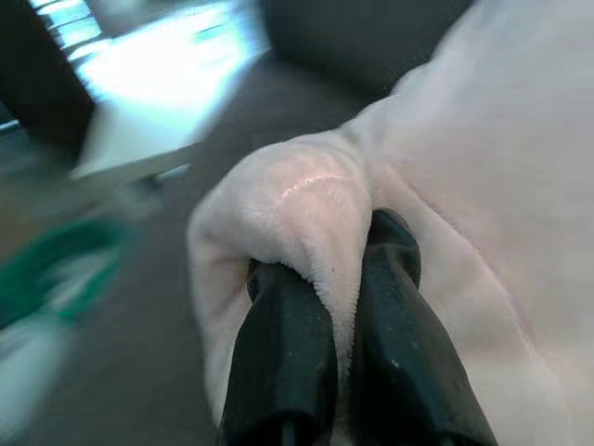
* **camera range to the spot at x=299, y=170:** 3.0in
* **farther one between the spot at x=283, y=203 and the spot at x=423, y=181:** the spot at x=423, y=181
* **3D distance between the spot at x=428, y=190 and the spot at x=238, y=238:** 2.1in
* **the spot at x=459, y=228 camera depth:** 3.8in
